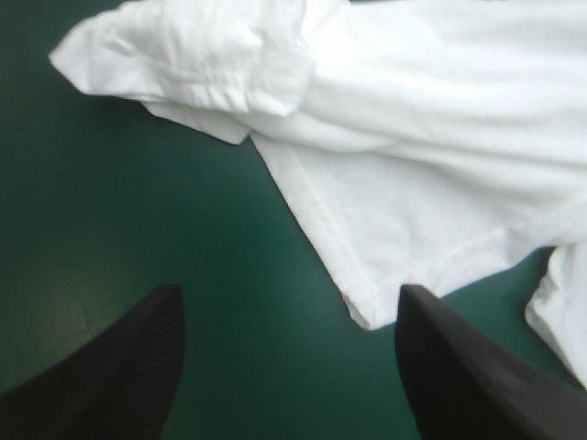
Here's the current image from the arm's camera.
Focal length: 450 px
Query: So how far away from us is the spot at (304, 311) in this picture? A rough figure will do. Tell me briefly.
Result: In camera coordinates, the spot at (304, 311) has a depth of 11 inches.
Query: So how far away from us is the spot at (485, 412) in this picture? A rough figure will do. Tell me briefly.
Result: In camera coordinates, the spot at (485, 412) has a depth of 3 inches.
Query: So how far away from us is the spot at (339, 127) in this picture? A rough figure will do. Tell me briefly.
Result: In camera coordinates, the spot at (339, 127) has a depth of 11 inches.
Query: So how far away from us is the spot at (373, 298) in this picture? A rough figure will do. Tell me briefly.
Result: In camera coordinates, the spot at (373, 298) has a depth of 11 inches.
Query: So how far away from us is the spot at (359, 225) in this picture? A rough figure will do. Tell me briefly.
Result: In camera coordinates, the spot at (359, 225) has a depth of 11 inches.
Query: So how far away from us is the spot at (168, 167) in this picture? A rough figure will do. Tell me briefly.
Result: In camera coordinates, the spot at (168, 167) has a depth of 11 inches.
